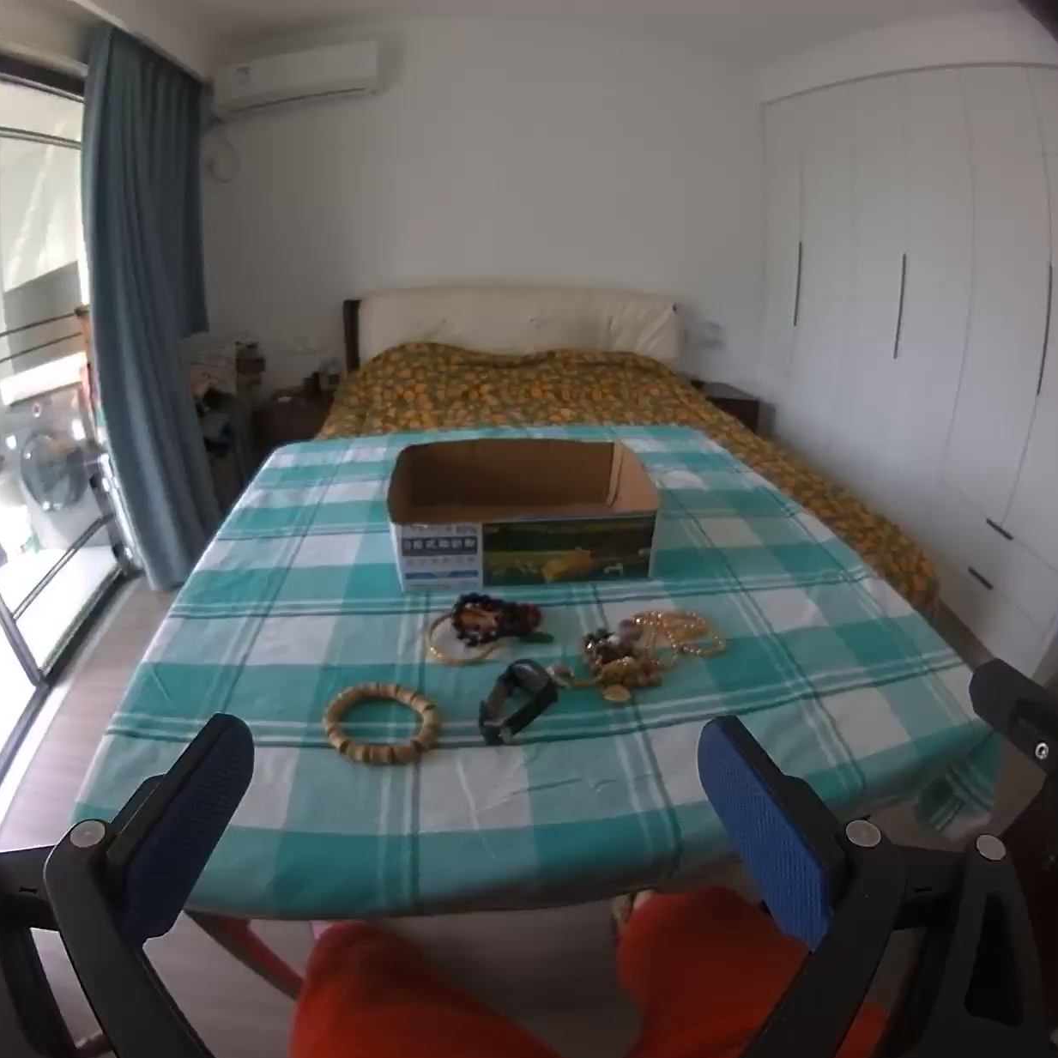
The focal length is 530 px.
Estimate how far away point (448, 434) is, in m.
1.012
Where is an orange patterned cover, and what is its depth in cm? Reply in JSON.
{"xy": [419, 385], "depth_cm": 223.7}
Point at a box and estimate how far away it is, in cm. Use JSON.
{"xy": [533, 532], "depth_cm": 52.6}
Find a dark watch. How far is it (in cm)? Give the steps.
Position in the image: (529, 680)
Edges: (480, 732), (546, 670)
Size in the image = sqrt((546 - 480)^2 + (732 - 670)^2) = 91 px
Real size ≈ 6.9 cm
Distance from the camera = focal length * real size / size in the image = 530 * 6.9 / 91 = 40.2 cm
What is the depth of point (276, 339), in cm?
251.9
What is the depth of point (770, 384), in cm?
264.5
